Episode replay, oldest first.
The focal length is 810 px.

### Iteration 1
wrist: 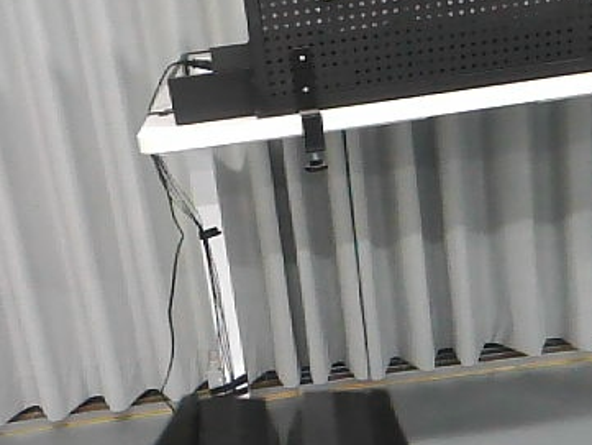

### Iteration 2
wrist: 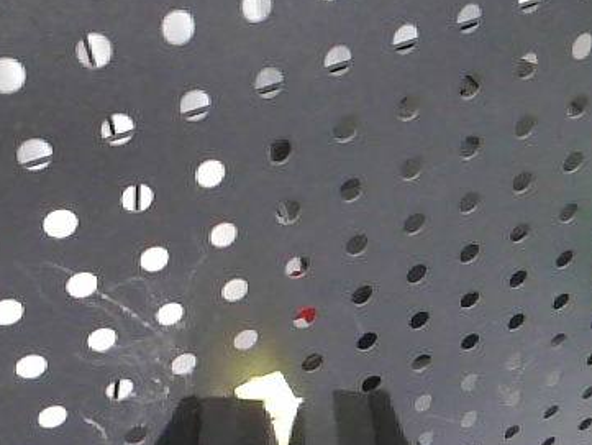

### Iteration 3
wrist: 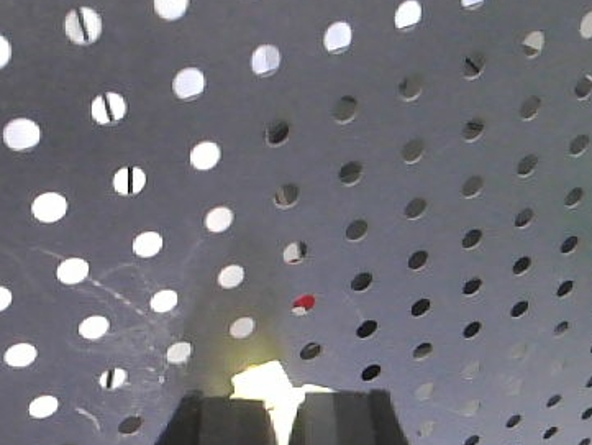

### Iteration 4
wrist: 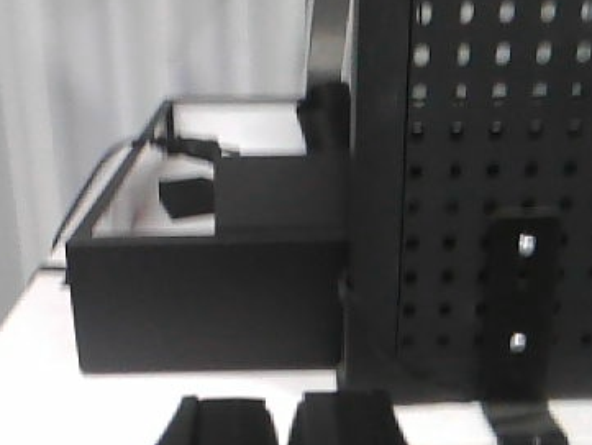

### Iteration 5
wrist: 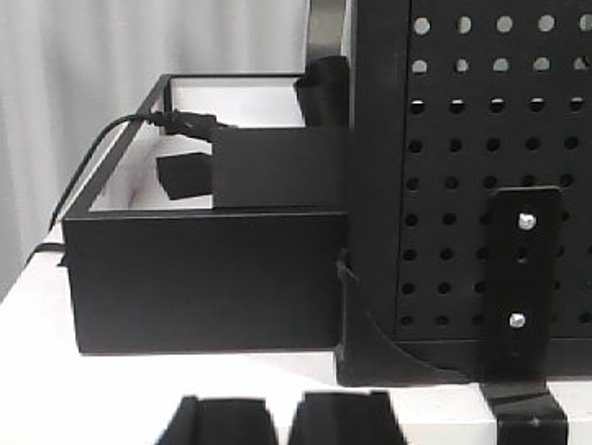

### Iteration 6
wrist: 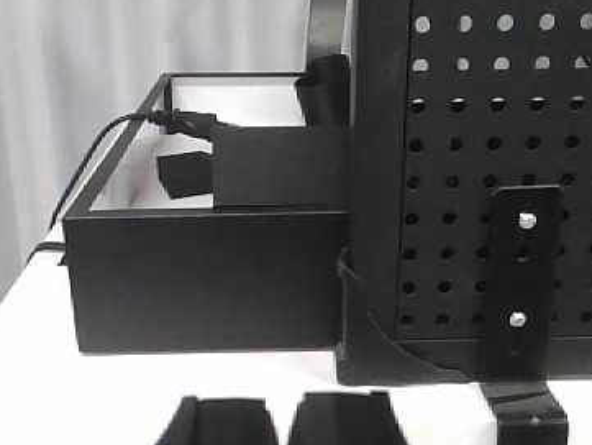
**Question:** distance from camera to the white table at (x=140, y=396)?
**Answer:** 0.36 m

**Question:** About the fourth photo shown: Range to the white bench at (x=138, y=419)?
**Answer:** 0.36 m

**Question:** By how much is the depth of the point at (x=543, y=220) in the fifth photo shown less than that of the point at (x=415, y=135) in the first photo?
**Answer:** 1.59 m

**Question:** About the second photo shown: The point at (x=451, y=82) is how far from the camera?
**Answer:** 0.18 m

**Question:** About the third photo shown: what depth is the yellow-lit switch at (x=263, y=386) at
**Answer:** 0.20 m

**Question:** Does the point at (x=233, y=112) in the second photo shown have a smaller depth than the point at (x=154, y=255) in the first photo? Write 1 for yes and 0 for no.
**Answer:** 1

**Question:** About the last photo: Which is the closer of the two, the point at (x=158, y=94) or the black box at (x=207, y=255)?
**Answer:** the black box at (x=207, y=255)

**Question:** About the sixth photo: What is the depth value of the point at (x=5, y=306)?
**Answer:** 0.44 m

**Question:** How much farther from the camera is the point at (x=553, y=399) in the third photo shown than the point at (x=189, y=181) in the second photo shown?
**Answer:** 0.09 m

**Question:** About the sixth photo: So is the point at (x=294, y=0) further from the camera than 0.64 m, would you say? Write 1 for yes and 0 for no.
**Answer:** 1

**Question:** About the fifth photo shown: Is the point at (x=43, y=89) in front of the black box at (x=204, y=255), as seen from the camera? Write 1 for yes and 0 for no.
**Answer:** 0

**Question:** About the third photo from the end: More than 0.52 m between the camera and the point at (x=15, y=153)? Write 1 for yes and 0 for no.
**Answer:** 1

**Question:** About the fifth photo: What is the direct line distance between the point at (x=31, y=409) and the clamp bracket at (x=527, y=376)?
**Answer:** 0.22 m

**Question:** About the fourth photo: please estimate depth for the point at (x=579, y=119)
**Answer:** 0.33 m

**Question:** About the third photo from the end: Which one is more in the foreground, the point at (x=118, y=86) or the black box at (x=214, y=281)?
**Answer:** the black box at (x=214, y=281)

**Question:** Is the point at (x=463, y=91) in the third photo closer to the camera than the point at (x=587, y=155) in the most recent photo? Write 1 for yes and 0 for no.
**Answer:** 1

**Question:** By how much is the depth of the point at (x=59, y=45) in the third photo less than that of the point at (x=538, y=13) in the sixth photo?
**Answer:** 0.17 m

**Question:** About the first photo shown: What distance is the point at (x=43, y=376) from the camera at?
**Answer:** 2.03 m

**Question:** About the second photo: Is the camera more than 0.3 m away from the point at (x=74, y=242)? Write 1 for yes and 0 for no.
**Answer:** 0

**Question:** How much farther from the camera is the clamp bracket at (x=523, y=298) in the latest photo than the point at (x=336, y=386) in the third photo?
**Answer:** 0.14 m

